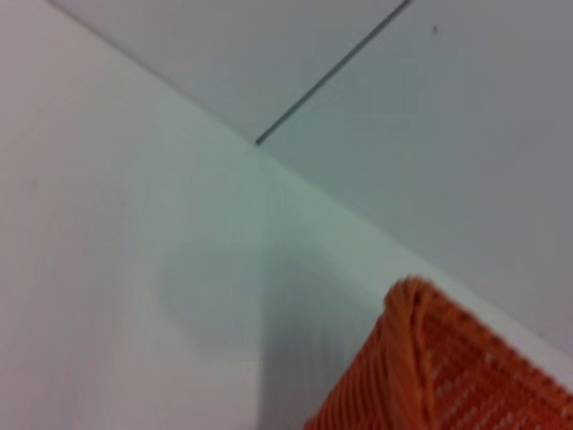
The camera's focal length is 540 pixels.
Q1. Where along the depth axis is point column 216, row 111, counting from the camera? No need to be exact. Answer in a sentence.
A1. The depth is 39 centimetres.

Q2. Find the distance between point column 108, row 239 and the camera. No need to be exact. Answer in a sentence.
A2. It's about 28 centimetres away.

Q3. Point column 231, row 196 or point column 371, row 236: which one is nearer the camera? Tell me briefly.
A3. Point column 231, row 196, I think.

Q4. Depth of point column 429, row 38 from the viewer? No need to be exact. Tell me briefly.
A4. Estimated at 34 centimetres.

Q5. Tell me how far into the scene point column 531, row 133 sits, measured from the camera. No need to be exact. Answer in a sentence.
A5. The depth is 39 centimetres.

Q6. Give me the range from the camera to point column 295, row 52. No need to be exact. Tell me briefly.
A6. Looks like 35 centimetres.

